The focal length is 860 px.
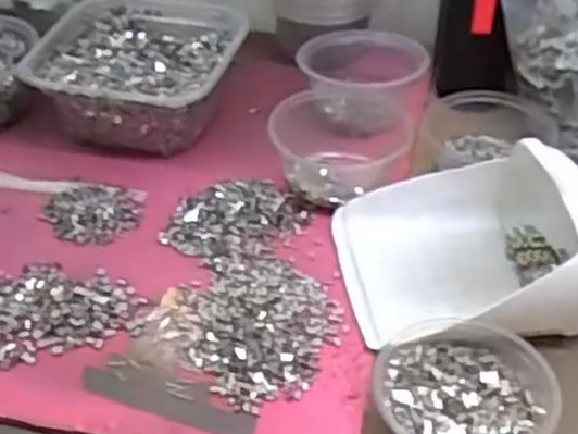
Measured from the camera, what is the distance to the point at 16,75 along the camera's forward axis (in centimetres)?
73.6

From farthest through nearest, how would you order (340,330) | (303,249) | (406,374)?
(303,249) → (340,330) → (406,374)

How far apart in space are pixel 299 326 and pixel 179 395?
95 millimetres

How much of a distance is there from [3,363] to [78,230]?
137 mm

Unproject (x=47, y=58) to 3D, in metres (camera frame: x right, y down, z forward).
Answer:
(-0.213, -0.140, 0.755)

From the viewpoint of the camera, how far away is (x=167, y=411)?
21.58 inches

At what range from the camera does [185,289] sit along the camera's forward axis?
0.626 metres

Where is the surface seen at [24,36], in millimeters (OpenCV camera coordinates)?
(-247, -169, 802)

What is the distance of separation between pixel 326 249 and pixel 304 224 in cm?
3.1

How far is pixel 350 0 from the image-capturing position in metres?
0.788

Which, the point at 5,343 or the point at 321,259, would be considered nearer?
the point at 5,343

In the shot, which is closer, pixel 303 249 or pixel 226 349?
pixel 226 349

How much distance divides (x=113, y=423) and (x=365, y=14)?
448mm

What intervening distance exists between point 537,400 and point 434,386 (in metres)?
0.062

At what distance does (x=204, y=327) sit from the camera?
59.6 cm

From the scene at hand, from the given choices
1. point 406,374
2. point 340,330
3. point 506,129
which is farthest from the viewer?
point 506,129

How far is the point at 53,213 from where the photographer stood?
0.690 meters

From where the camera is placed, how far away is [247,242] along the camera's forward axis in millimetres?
668

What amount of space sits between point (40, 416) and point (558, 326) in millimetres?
345

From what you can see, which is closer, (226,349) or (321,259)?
(226,349)

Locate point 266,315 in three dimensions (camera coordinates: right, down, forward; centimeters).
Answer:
(-1.6, 6.9, 60.1)

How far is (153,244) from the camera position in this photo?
66.7cm

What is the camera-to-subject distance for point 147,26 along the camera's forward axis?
2.665 feet
